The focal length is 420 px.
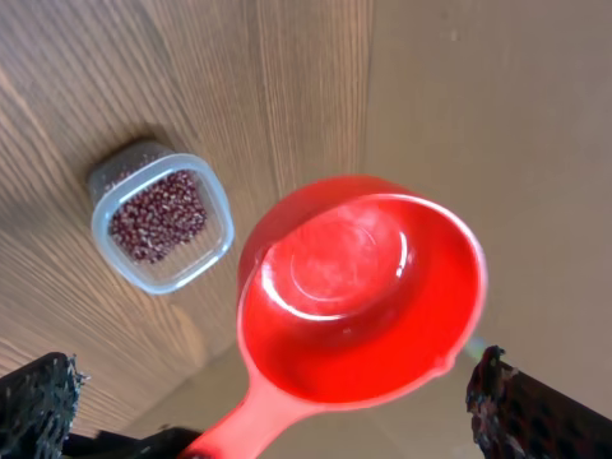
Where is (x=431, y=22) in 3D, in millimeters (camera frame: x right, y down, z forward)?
(130, -216, 439)

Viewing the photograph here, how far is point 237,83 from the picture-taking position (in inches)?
16.55

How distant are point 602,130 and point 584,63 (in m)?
0.062

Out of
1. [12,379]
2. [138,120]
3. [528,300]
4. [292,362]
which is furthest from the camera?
[528,300]

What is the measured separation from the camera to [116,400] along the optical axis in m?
0.654

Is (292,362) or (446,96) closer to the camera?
(292,362)

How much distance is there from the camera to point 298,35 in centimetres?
43.5

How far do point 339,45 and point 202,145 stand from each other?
7.95 inches

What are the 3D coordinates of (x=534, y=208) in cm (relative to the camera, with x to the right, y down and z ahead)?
(25.5, -2.4, 47.9)

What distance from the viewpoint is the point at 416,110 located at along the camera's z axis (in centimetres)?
53.4

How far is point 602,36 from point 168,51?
346 millimetres

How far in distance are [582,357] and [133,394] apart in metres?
0.672

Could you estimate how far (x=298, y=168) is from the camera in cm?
59.0

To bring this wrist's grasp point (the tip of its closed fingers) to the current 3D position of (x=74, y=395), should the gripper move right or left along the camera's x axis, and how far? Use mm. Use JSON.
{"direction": "left", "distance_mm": 48}

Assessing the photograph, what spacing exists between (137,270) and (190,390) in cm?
46.8

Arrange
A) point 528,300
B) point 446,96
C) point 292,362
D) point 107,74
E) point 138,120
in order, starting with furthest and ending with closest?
1. point 528,300
2. point 446,96
3. point 138,120
4. point 107,74
5. point 292,362

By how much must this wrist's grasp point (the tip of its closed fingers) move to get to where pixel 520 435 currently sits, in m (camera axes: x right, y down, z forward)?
(0.049, 0.006, -0.012)

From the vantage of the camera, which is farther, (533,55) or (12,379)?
(533,55)

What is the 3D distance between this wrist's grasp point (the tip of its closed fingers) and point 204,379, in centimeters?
76.5

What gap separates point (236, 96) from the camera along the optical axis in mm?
429

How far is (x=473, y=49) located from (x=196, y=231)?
1.125 feet

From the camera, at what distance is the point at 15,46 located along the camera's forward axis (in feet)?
0.885

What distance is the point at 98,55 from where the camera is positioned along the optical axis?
0.310m

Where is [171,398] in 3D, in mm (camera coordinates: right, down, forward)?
(-257, 322, 771)

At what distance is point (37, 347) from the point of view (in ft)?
1.508

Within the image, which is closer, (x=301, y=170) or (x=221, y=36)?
(x=221, y=36)

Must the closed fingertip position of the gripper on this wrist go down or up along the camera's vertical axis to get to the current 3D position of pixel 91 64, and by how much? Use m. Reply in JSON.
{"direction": "up", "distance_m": 0.163}
